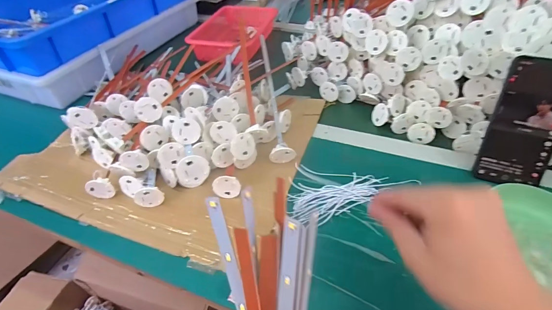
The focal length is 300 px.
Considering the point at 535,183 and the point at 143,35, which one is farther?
the point at 143,35

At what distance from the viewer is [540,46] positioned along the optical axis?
1.287 ft

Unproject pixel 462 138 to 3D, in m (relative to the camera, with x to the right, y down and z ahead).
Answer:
(0.286, -0.024, 0.479)

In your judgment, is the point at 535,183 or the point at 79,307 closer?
the point at 535,183

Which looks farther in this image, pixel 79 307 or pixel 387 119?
pixel 79 307

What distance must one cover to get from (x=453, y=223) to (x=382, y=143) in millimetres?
300

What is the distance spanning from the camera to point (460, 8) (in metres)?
0.483

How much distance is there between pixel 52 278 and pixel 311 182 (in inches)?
31.21

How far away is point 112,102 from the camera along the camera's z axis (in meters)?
0.505

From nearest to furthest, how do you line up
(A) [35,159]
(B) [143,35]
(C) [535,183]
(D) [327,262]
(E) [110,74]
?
(D) [327,262]
(C) [535,183]
(A) [35,159]
(E) [110,74]
(B) [143,35]

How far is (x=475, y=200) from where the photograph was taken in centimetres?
21.3

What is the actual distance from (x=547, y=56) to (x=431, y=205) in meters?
0.318

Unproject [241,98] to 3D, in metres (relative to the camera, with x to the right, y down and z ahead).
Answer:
(-0.054, -0.089, 0.481)

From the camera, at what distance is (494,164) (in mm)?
427

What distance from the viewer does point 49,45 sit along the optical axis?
536 mm

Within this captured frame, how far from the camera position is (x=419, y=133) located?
1.657 ft

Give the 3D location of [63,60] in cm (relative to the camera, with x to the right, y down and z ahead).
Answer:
(-40.6, -18.0, 56.8)

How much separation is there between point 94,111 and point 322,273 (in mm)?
445

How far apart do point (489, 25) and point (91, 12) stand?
69.2 centimetres

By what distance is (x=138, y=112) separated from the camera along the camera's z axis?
1.454ft

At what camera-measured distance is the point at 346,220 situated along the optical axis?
39.6 cm

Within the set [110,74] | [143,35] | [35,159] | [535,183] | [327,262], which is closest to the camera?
[327,262]

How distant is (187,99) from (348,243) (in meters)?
0.322
